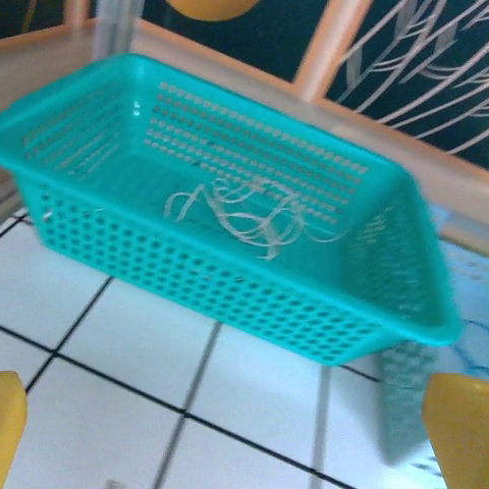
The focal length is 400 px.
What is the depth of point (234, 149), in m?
0.47
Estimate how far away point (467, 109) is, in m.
0.47
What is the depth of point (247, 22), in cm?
48.8
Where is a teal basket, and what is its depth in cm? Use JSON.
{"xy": [127, 132], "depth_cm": 46.9}
